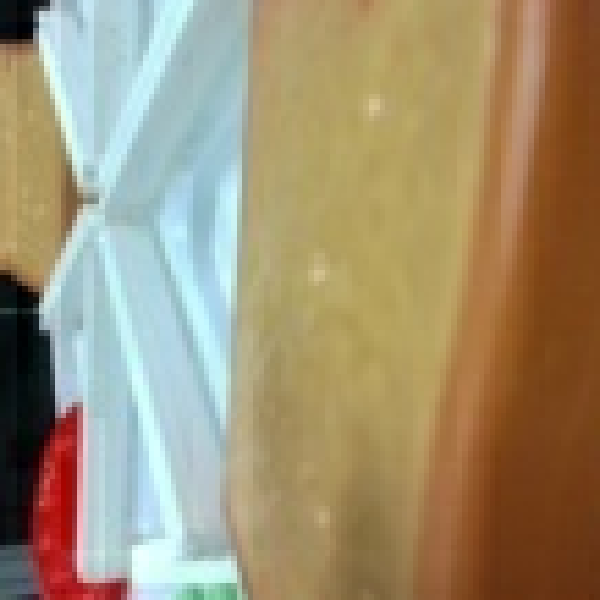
Straight-line distance, the surface at [189, 156] to the surface at [344, 244]? Answer in a sentence.
Answer: As the crow flies, the surface at [189, 156] to the surface at [344, 244] is 98 millimetres.
what depth is the surface at [288, 443] at
Answer in a sentence.
Answer: The camera's distance to the surface at [288, 443] comes out to 84 millimetres.
Between the surface at [189, 156] and the surface at [344, 244], which is at greater depth? Answer in a sentence.
Answer: Of the surface at [189, 156] and the surface at [344, 244], the more remote from the camera is the surface at [189, 156].
Estimate how far from the lens the surface at [322, 575] is. Answer in a sentence.
Answer: The camera sees the surface at [322, 575] at a depth of 72 millimetres.
Estimate how far from the lens the surface at [217, 63] is. Answer in a sentence.
Answer: In camera coordinates, the surface at [217, 63] has a depth of 132 millimetres.
Can you tell how far the surface at [41, 228] is from the camera? Answer in a sentence.
Answer: The z-distance from the camera to the surface at [41, 228] is 276 millimetres.
What's the depth of the surface at [322, 178] in this frame? Answer in a sentence.
Answer: By my estimate, the surface at [322, 178] is 75 millimetres from the camera.
